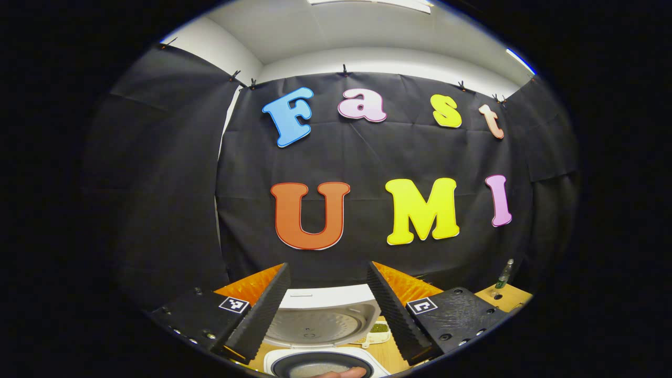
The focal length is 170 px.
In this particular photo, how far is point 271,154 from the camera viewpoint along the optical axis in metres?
0.634

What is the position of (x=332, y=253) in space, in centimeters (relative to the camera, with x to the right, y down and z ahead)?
(-1.1, 25.1, 57.3)

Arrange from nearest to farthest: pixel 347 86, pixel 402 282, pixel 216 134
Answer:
pixel 402 282 → pixel 216 134 → pixel 347 86

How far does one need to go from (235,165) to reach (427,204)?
2.609 ft

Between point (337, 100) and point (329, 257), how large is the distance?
73.7cm

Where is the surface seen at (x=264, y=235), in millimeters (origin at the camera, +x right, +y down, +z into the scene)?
(-274, 190, 584)

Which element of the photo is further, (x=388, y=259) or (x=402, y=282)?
(x=388, y=259)

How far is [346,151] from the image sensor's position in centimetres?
62.2

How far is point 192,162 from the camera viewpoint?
46.6 centimetres

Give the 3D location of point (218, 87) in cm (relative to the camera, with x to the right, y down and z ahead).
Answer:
(-58.8, -59.6, 51.9)

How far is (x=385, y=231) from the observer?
1.899 ft

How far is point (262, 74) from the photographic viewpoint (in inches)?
29.63

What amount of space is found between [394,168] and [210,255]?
827mm

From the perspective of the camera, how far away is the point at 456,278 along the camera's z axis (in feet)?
1.639

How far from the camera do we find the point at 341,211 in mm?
596

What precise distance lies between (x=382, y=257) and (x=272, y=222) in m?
0.441

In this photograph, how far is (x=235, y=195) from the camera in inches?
23.43

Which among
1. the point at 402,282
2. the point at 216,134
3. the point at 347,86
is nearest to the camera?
the point at 402,282

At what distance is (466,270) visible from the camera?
1.620 ft

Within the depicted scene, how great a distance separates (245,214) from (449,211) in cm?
81.5

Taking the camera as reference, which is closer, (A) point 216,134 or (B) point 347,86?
(A) point 216,134

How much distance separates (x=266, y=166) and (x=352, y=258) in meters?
0.521

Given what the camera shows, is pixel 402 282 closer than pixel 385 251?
Yes
